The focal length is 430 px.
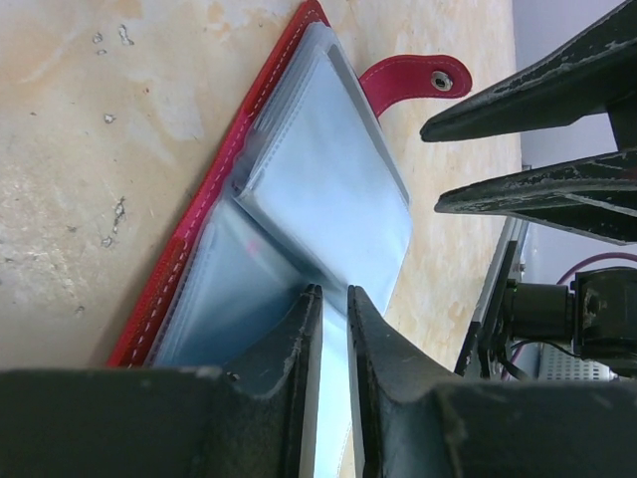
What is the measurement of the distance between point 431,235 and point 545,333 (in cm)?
23.2

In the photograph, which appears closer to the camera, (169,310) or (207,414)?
(207,414)

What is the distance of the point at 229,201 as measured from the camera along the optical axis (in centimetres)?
11.3

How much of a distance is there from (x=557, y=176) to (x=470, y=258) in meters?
0.253

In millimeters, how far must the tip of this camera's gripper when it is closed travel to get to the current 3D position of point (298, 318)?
40

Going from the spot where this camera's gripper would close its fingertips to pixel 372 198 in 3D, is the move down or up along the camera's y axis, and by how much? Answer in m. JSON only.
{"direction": "up", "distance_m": 0.035}

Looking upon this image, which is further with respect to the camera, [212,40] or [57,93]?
[212,40]

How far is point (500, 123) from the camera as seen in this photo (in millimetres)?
147

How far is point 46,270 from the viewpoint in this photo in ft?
0.270

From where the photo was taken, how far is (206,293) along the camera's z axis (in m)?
0.108

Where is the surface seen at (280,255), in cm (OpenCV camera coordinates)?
(-1.1, 0.5, 13.1)

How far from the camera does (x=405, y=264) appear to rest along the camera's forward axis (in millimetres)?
238

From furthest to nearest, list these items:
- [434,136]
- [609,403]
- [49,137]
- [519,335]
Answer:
[519,335] → [434,136] → [49,137] → [609,403]

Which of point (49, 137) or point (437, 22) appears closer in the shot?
point (49, 137)

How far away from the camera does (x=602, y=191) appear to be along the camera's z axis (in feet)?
0.419

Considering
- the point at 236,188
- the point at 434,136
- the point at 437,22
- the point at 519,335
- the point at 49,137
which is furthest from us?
the point at 519,335

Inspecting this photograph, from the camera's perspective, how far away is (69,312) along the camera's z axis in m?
0.086

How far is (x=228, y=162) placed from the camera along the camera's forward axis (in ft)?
0.385

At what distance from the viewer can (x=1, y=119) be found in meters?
0.076

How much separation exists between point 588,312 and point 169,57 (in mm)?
418

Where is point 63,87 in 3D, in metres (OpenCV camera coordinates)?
(-0.049, -0.029, 0.084)

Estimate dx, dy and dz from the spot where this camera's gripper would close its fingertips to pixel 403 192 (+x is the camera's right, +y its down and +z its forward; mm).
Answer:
(34, -40, 46)

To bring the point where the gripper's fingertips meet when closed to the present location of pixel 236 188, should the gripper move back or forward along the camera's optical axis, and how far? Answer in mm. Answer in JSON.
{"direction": "back", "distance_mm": 35}

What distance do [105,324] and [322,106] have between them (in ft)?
0.285

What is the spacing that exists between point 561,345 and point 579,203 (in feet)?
1.101

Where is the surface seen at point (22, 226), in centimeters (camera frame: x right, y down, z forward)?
(-5.4, -0.2, 7.9)

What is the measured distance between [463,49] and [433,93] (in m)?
0.189
